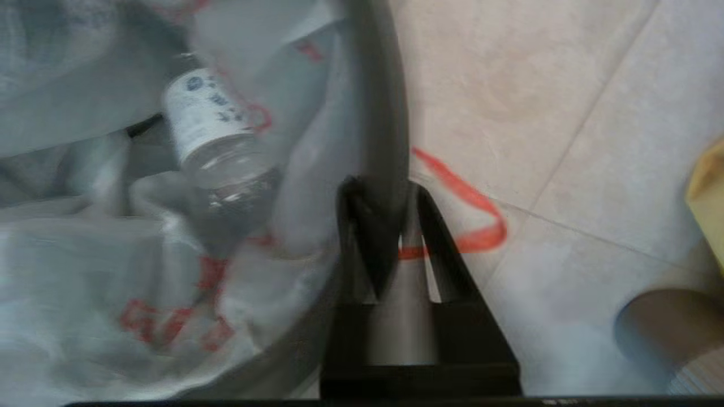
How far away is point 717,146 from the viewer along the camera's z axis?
0.402 m

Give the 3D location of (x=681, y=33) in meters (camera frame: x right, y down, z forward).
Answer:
(0.316, -0.170, 0.354)

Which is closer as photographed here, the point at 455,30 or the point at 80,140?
the point at 80,140

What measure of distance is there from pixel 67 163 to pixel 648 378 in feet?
2.150

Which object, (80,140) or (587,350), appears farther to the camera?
(587,350)

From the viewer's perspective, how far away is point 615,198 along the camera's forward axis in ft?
1.418

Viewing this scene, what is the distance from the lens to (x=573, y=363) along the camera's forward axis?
0.550 meters

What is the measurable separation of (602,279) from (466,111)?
0.309 metres

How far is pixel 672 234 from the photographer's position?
0.457 meters

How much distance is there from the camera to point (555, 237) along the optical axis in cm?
45.3

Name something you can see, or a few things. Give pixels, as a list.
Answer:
- grey rim hoop (384, 130)

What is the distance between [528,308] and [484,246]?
0.128m

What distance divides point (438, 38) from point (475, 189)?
0.557 ft

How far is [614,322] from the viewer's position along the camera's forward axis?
0.518 meters

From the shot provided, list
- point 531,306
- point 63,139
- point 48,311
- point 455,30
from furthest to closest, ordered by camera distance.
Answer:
1. point 531,306
2. point 455,30
3. point 63,139
4. point 48,311

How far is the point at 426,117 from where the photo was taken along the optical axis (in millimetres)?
381

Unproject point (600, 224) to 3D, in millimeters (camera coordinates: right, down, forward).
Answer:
(298, 23, 447)

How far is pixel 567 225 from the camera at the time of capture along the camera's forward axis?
44.6 centimetres
